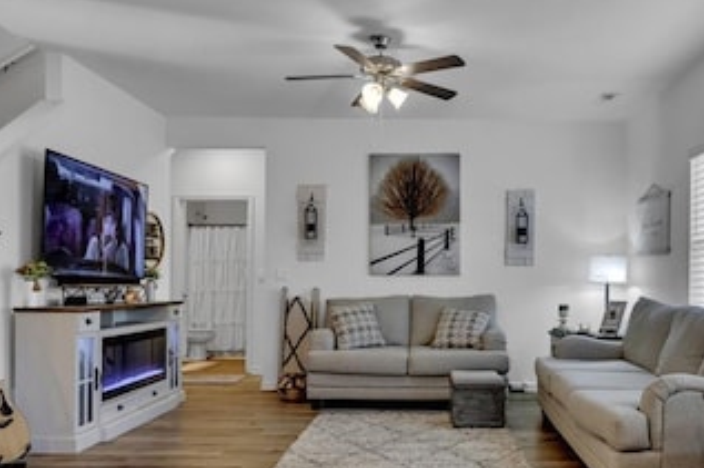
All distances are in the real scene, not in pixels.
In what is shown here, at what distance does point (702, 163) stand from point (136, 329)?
4.38m

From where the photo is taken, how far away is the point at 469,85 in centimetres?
565

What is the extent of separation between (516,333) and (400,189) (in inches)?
72.0

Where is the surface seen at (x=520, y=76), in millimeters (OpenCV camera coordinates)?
(1329, -1216, 5358)

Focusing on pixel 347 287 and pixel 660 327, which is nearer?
pixel 660 327

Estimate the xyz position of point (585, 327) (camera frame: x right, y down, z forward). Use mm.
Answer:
(2280, 909, 6479)

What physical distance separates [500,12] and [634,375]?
2.38 m

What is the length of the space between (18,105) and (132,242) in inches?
50.7

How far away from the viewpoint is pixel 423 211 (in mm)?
6860

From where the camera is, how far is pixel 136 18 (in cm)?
452

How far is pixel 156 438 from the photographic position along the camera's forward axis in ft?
16.1

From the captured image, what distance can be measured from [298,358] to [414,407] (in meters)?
1.24

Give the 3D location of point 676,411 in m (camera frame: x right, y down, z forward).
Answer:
(1.49, 0.81, 2.97)

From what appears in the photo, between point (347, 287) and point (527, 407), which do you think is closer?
point (527, 407)

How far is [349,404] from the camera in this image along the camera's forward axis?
5.95m

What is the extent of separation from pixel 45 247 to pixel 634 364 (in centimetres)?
410

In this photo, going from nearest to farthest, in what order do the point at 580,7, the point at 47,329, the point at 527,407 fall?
the point at 580,7 → the point at 47,329 → the point at 527,407

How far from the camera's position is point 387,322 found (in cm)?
645

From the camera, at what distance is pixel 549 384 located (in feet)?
15.0

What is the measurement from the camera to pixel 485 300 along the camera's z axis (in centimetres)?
643

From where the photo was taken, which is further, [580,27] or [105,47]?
[105,47]

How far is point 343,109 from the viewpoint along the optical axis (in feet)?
21.6

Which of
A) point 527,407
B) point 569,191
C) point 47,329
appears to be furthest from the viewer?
point 569,191
